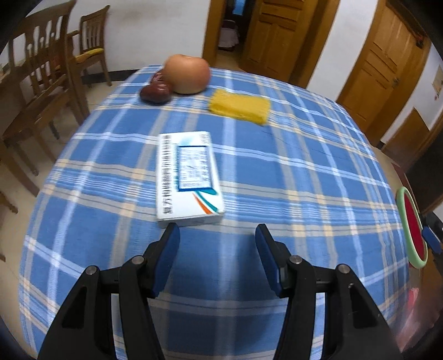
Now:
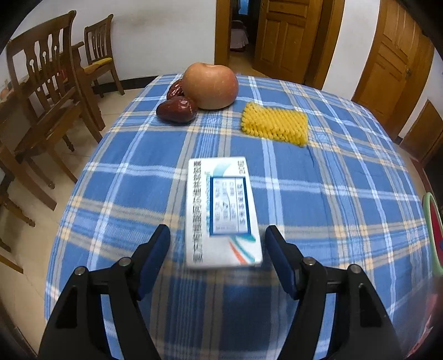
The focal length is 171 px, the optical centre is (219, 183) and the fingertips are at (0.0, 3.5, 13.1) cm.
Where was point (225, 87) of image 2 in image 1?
[197, 75]
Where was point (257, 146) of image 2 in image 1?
[220, 122]
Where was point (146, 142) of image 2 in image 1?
[127, 117]
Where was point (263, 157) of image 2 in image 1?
[224, 131]
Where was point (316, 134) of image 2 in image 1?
[278, 117]
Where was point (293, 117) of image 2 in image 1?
[257, 102]
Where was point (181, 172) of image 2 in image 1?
[153, 139]
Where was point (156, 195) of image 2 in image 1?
[130, 154]
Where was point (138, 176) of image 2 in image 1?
[117, 141]
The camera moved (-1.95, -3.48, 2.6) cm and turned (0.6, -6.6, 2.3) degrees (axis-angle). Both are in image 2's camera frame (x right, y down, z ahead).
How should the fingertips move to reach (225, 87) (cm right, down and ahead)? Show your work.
In image 1: (197, 75)
Lens distortion: too large to triangulate
Depth by eye ≈ 18.4 cm
Right of the camera ≈ 0.7 cm
Down from the camera ≈ -11.6 cm
Offset = (right, down, depth) − fingertips = (0.7, -11.6, 18.4) − (0.0, 3.5, 13.1) = (0.7, -15.1, 5.3) cm
Would closing now pinch that exact spot? no
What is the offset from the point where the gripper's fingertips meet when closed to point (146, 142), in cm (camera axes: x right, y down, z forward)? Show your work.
In image 1: (127, 117)
Lens distortion: too large to triangulate
Depth by eye ≈ 18.0 cm
Right of the camera ≈ -8.4 cm
Down from the camera ≈ -4.7 cm
Offset = (right, down, depth) − fingertips = (-8.4, -4.7, 18.0) − (0.0, 3.5, 13.1) = (-8.4, -8.2, 4.9) cm
Would closing now pinch that exact spot? no
